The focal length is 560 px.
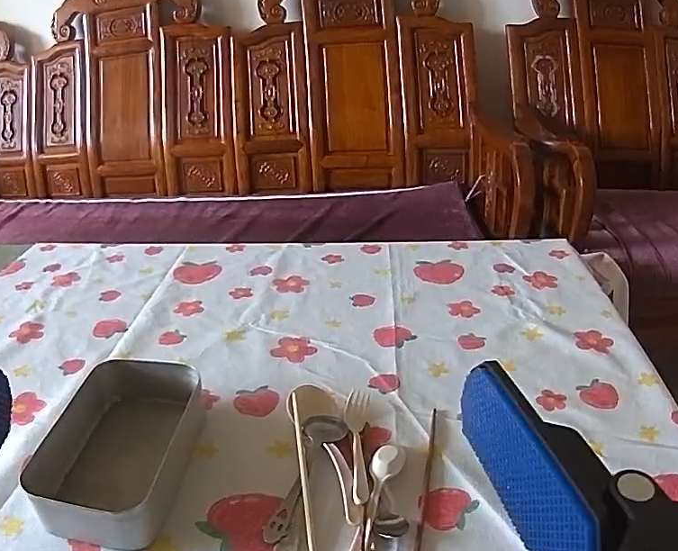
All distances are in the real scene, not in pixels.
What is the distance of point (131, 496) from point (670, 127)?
1674 millimetres

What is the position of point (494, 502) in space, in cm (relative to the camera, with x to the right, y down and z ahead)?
(14.5, 20.3, 45.5)

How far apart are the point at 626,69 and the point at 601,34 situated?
12.6 cm

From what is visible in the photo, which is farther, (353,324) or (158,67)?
(158,67)

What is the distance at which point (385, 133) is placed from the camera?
1.53m

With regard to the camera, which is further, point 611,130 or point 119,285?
point 611,130

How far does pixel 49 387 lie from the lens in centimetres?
60.0

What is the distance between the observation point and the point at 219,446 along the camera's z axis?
532 mm

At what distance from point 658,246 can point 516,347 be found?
0.65 m

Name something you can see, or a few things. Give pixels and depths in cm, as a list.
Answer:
- tray [111,459]: 50.2 cm

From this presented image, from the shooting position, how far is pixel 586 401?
56.7cm

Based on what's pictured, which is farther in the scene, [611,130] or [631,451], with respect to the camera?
[611,130]

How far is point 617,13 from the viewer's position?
1.38 meters

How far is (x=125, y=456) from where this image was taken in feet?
1.67

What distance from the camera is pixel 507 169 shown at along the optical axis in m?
1.11

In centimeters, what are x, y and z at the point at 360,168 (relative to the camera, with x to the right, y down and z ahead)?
(6.4, -29.9, 155.6)

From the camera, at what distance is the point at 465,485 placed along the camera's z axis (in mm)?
479

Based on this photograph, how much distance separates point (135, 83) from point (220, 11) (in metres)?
0.35
